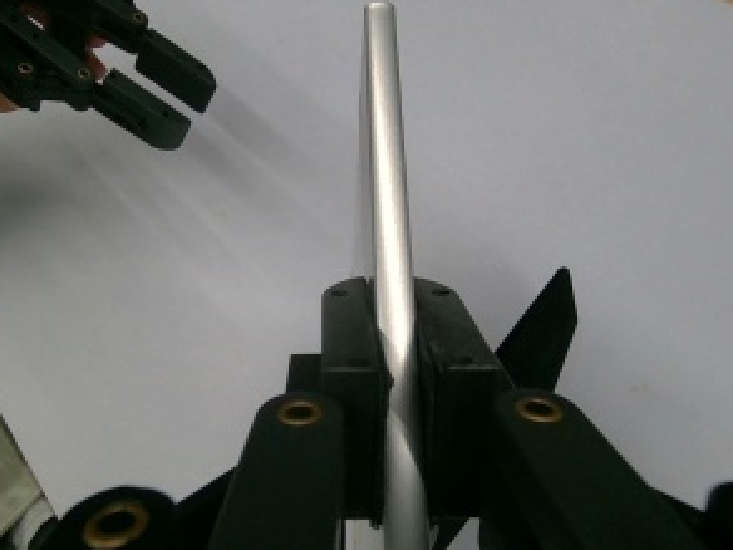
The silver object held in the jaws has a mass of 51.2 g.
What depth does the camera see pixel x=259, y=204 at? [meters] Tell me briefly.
Roughly 0.334 m from the viewpoint.
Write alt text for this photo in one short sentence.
Black gripper jaws hold a thin silver object upright while another gripper reaches in from the corner.
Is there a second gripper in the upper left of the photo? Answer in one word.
Yes
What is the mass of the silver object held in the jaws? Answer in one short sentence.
The silver object has a mass of 51.2 g.
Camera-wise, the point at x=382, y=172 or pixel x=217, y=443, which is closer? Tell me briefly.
That would be the point at x=382, y=172.
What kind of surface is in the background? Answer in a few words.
A plain, pale grey surface
